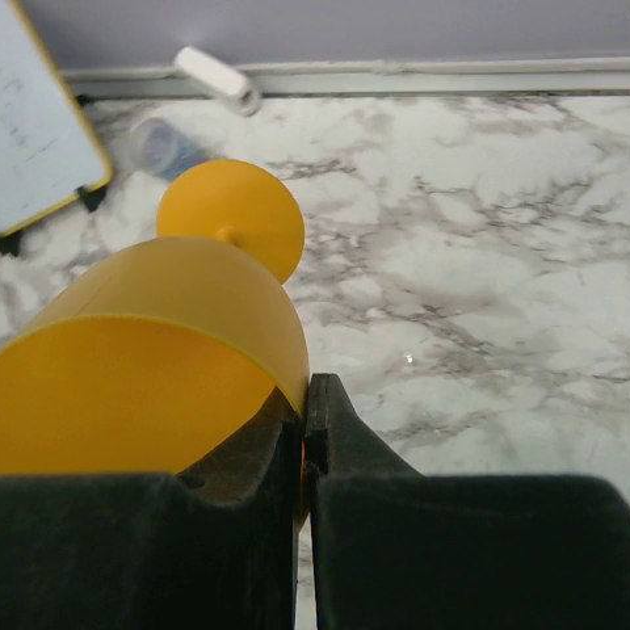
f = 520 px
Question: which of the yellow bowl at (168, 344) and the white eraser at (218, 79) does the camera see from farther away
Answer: The white eraser.

